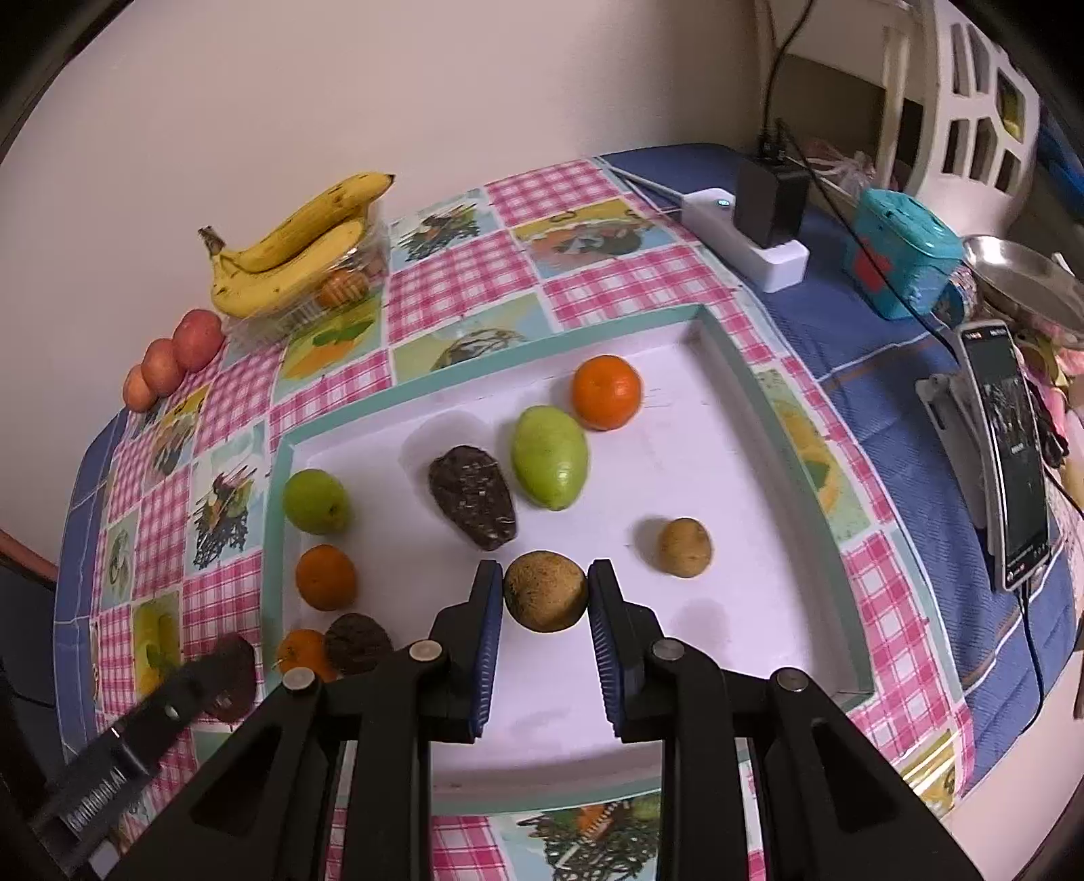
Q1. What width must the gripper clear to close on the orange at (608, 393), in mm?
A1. 36

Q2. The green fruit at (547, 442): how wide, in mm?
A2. 36

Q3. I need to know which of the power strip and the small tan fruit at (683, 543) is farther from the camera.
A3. power strip

